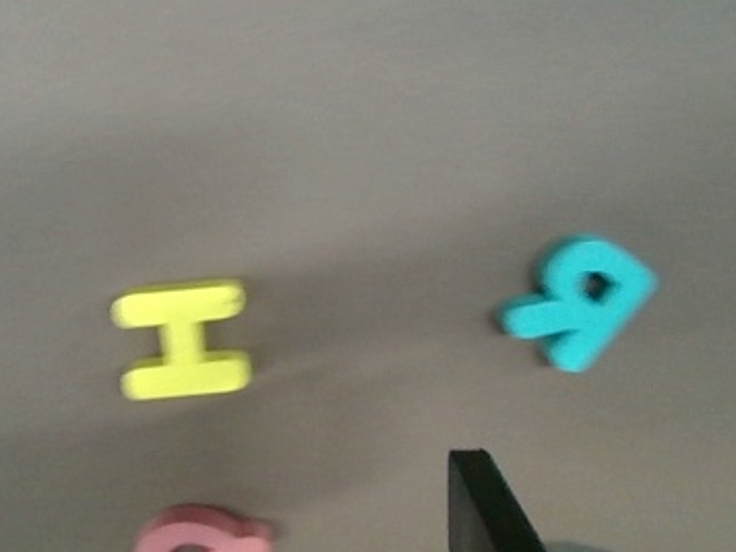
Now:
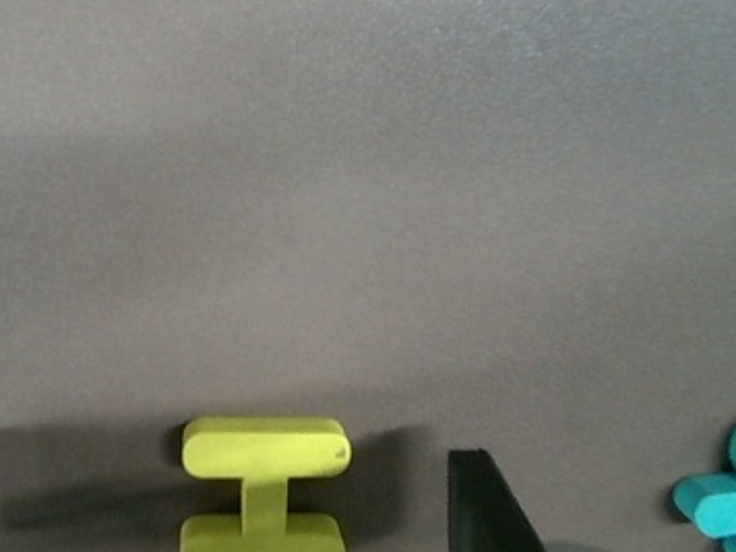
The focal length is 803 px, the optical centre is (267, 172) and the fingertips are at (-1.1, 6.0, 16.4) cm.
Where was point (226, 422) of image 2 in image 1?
[152, 286]
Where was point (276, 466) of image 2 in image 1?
[189, 313]
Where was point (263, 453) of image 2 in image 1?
[180, 305]
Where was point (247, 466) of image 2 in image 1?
[167, 315]
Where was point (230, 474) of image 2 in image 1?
[155, 322]
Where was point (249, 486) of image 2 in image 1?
[169, 329]
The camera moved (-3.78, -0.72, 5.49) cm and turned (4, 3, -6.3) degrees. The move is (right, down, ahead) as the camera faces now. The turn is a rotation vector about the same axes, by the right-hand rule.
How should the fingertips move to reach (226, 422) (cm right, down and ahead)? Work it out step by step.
Same point in image 1: (152, 286)
Lens distortion: small
Corrected for the turn = (152, 286) rotated by (-4, -3, 6.3) degrees = (92, 329)
Shift in x = 92 − 226 = -134 px
Pixels from centre = 92 − 267 = -175 px
Depth = (focal length × move right − pixels from centre × move ahead) / shift = (803 × (-3.78) − (-175) × 5.49) / (-134) = (-3035.34 − (-960.75)) / (-134) = -2074.59 / (-134) = 15.5 cm
Right of the camera = (x − centre x) × depth / focal length = (226 − 267) × 15.5 / 803 = -0.8 cm
Down from the camera = (y − centre y) × depth / focal length = (422 − 172) × 15.5 / 803 = 4.8 cm
Offset = (right, down, depth) − fingertips = (-0.8, 4.8, 15.5) − (-1.1, 6.0, 16.4) = (0.3, -1.2, -0.9) cm
Between the fingers? maybe
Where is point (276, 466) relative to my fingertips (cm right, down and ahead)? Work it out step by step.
Same point in image 1: (189, 313)
Lens distortion: small
Corrected for the turn = (189, 313) rotated by (-4, -3, 6.3) degrees = (126, 361)
Shift in x = 126 − 276 = -150 px
Pixels from centre = 126 − 267 = -141 px
Depth = (focal length × move right − pixels from centre × move ahead) / shift = (803 × (-3.78) − (-141) × 5.49) / (-150) = (-3035.34 − (-774.09)) / (-150) = -2261.25 / (-150) = 15.1 cm
Right of the camera = (x − centre x) × depth / focal length = (276 − 267) × 15.1 / 803 = 0.2 cm
Down from the camera = (y − centre y) × depth / focal length = (466 − 172) × 15.1 / 803 = 5.5 cm
Offset = (right, down, depth) − fingertips = (0.2, 5.5, 15.1) − (-1.1, 6.0, 16.4) = (1.3, -0.5, -1.3) cm
Between the fingers? yes
